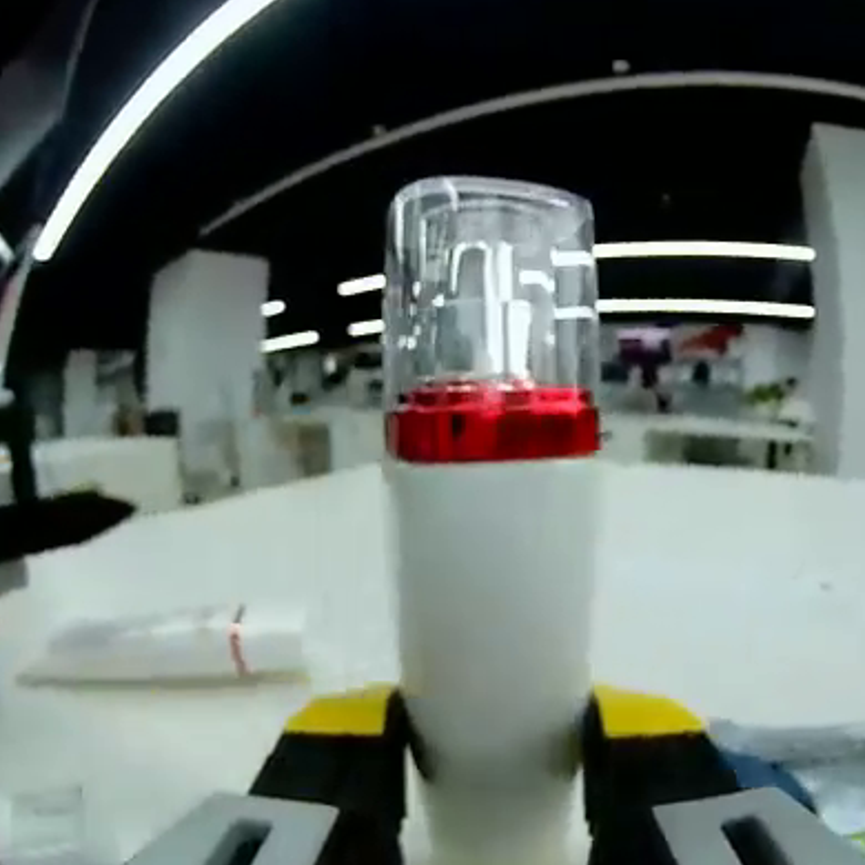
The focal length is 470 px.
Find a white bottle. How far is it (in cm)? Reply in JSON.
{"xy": [489, 309], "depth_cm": 7.0}
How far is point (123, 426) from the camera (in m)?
3.536
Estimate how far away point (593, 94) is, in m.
1.954
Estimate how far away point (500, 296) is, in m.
0.069
